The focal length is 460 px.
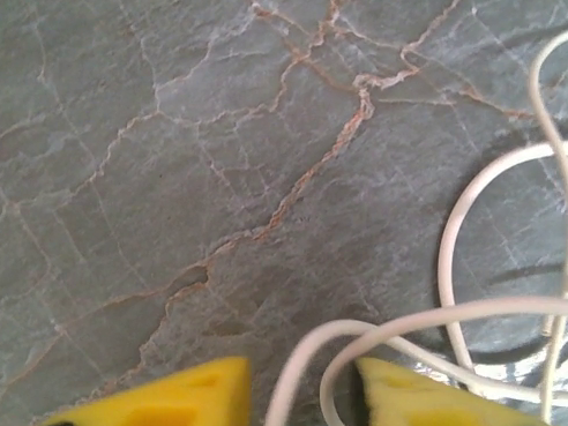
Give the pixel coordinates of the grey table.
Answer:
(137,146)

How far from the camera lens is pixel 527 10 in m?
0.098

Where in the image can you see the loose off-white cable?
[506, 305]

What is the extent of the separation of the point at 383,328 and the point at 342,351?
0.011 m

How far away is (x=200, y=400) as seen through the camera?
7.4 centimetres

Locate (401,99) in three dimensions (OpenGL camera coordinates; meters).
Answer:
(0.026, 0.025, -0.100)

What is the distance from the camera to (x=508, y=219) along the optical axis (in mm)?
101

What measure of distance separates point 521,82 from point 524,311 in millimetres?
51

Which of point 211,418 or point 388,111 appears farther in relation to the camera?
point 388,111

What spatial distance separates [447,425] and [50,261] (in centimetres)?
8.9

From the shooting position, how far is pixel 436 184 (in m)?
0.101

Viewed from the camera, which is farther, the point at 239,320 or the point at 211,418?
the point at 239,320

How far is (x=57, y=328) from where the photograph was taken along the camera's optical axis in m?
0.105

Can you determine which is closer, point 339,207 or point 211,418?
point 211,418

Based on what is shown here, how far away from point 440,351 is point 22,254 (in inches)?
3.88

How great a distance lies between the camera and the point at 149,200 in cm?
10.3

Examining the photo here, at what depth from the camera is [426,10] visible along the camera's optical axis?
0.324ft

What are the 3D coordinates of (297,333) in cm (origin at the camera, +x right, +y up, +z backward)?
(0.3, -2.7, -10.4)

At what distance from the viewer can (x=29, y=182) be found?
0.340 ft
